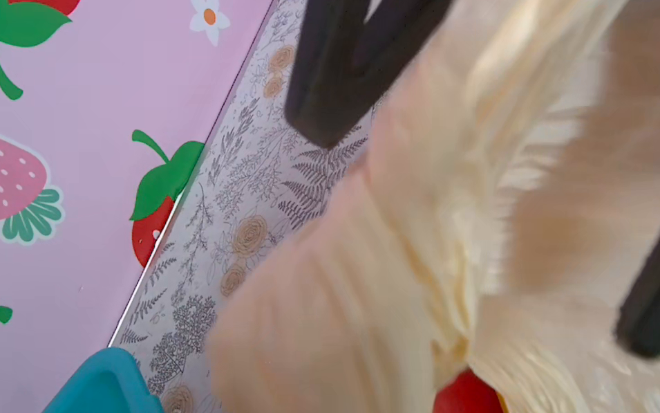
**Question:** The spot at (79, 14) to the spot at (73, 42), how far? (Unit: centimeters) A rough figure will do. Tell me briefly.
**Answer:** Looks like 3 centimeters.

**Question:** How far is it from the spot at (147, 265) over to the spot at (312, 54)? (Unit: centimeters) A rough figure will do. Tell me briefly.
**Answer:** roughly 49 centimeters

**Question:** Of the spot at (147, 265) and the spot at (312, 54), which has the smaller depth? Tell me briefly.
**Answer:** The spot at (312, 54), it seems.

